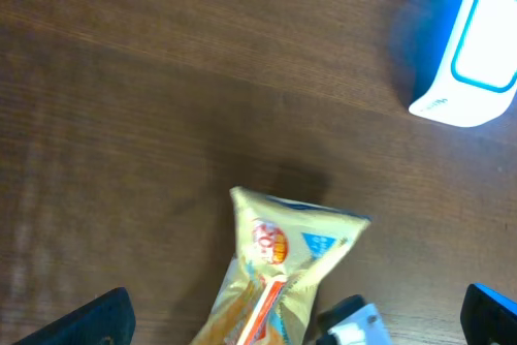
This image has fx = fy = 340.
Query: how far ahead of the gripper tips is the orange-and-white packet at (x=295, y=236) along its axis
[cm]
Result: Around 15.5 centimeters forward.
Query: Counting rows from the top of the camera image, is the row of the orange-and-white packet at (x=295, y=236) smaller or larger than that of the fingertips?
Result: The row number is smaller for the orange-and-white packet at (x=295, y=236).
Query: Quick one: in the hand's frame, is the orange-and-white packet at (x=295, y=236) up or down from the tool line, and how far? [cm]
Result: It's 8.3 centimeters down.
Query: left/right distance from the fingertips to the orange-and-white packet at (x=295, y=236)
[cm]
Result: Maybe 0.4 centimeters left.
